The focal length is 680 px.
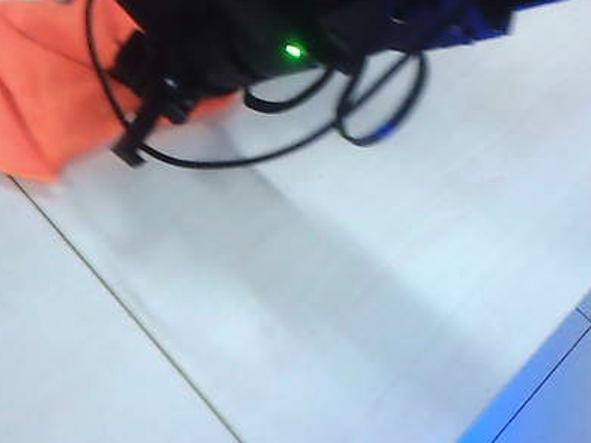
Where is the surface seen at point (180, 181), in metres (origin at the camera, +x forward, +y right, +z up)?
(0.471, -0.079, 0.028)

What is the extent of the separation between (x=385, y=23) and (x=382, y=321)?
0.212 metres

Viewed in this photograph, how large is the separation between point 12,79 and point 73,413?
0.226 m

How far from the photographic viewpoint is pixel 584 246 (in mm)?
495

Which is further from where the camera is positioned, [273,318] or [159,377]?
[273,318]

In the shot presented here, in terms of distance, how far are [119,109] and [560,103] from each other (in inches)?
13.67

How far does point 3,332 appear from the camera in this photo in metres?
0.409

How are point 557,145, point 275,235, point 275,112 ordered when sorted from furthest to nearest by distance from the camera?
point 557,145 > point 275,112 > point 275,235

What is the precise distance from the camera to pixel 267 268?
17.77 inches

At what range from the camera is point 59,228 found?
44.3cm

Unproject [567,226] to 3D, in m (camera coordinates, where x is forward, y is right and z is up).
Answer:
(0.501, 0.200, -0.004)

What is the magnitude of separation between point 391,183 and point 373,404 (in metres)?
0.160

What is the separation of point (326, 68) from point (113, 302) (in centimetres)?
19.8

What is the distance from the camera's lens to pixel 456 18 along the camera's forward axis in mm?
288

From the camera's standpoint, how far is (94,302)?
1.393ft

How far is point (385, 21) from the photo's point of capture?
0.983 ft

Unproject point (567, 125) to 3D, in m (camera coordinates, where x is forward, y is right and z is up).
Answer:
(0.545, 0.218, 0.077)

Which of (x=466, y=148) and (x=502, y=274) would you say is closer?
(x=502, y=274)

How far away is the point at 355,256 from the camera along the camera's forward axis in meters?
0.465

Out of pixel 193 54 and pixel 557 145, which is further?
pixel 557 145

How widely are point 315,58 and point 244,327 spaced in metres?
0.181

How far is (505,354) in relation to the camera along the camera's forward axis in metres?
0.448

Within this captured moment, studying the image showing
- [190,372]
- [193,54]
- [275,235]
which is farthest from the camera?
[275,235]
